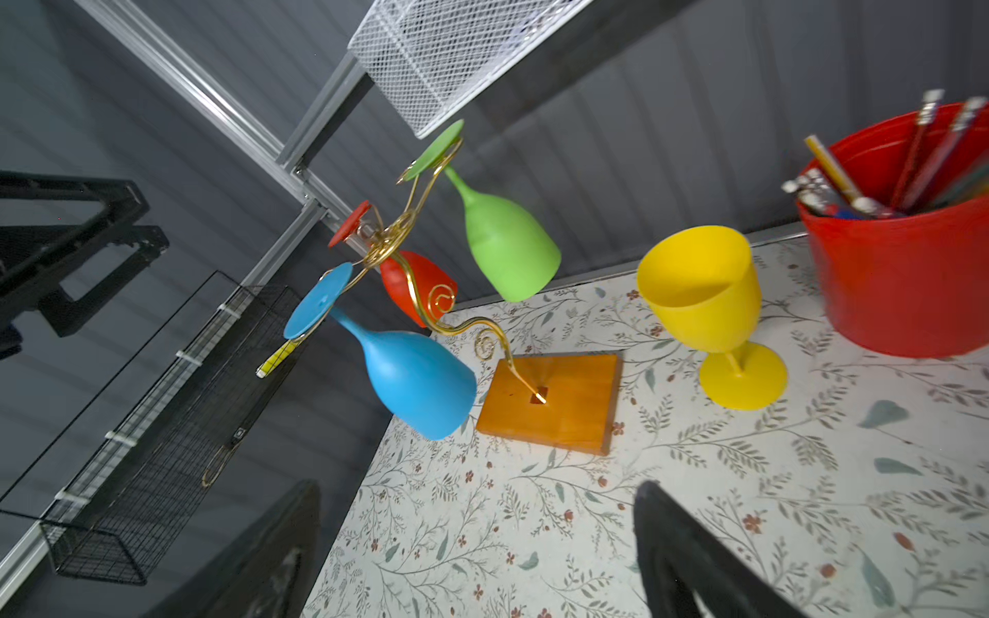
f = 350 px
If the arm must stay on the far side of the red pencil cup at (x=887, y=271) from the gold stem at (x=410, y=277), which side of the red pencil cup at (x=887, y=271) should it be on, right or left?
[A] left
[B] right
B
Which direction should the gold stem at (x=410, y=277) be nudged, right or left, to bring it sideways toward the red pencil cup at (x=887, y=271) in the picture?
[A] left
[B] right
B
